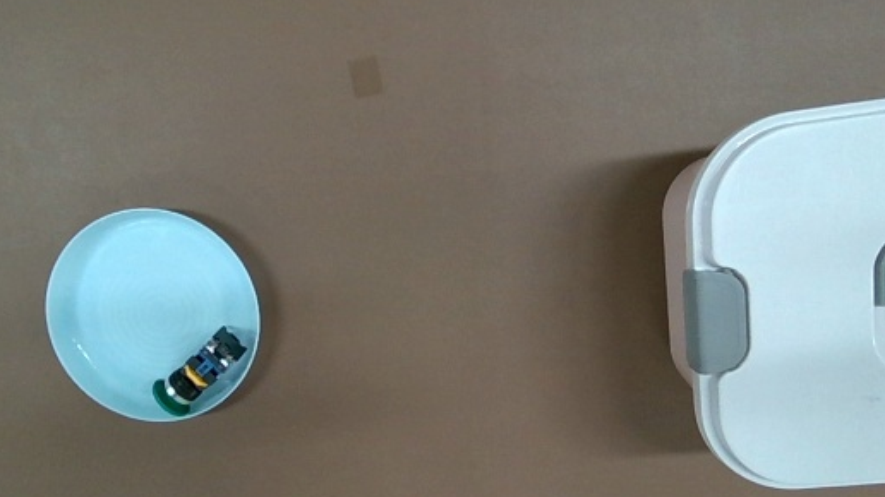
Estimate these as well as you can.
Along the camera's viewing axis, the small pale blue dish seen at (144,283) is 0.571 m out.
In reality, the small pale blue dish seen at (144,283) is 0.184 m wide.
